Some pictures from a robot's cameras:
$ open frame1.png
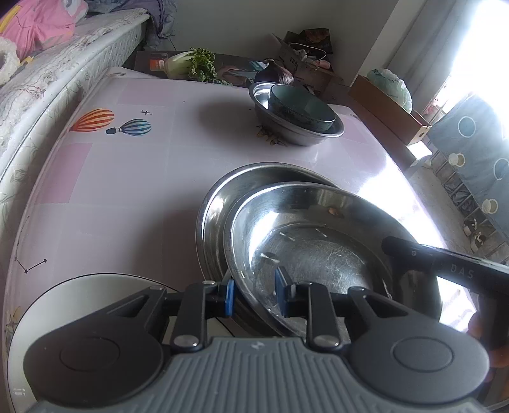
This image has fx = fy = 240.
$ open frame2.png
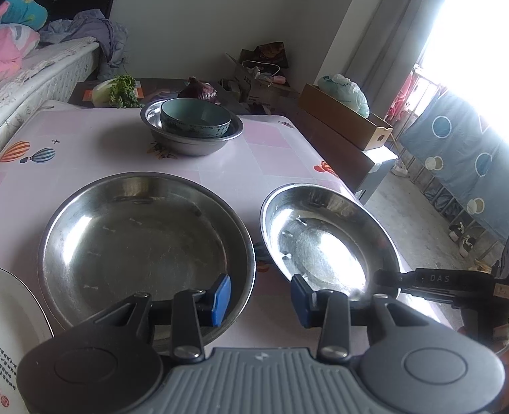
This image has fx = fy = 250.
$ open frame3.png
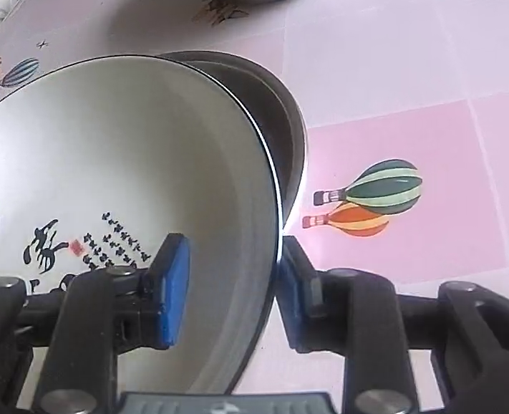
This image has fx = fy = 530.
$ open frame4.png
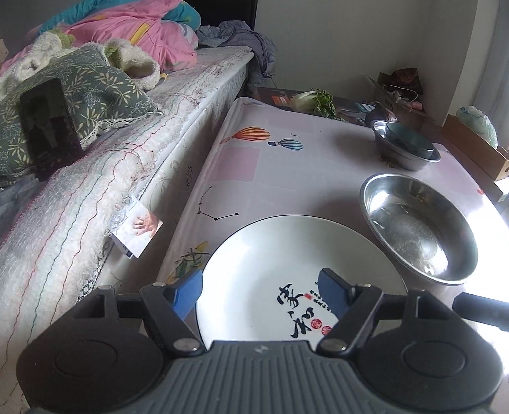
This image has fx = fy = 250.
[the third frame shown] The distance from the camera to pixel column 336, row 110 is 281 mm.
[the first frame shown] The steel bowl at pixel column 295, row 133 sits 326 mm from the camera.
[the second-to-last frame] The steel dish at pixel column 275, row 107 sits 244 mm from the camera.
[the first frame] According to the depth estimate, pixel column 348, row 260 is 192 mm from the camera.
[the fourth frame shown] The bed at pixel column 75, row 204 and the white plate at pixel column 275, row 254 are 193 mm apart.
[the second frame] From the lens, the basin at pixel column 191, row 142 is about 324 mm away.
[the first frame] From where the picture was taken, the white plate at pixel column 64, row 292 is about 114 mm away.
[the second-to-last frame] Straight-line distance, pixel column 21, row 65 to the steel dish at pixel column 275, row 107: 317 mm.
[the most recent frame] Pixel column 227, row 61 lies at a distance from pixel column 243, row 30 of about 797 mm.
